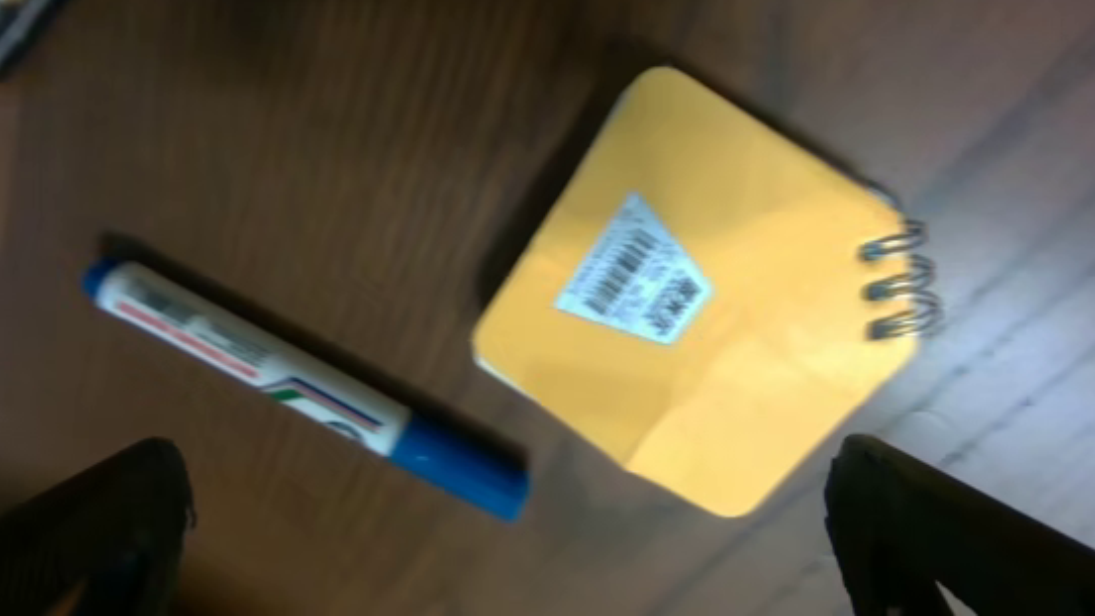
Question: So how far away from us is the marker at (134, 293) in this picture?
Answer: 18.1 cm

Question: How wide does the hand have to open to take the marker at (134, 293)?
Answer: 1.5 cm

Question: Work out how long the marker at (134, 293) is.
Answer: 13.8 cm

